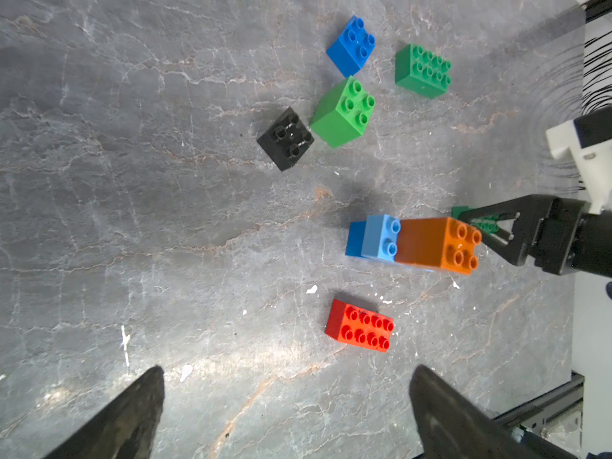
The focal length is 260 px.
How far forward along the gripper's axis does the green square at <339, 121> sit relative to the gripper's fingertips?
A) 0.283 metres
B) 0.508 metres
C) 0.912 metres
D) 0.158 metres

D

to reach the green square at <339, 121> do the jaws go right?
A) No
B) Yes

B

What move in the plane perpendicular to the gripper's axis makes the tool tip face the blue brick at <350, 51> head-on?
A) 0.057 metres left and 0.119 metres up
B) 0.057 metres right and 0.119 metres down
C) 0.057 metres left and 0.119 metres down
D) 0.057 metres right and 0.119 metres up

D

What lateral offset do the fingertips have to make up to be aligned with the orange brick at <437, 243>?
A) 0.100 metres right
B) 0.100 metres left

A

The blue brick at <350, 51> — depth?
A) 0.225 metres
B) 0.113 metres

A

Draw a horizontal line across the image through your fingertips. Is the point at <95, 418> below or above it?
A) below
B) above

A

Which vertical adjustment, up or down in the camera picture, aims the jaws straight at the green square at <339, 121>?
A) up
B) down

A

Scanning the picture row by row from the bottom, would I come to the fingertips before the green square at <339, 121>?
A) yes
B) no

A

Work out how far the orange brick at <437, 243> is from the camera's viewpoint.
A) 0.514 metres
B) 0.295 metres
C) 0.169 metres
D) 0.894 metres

C

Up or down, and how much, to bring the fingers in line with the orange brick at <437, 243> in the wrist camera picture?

0.006 metres up

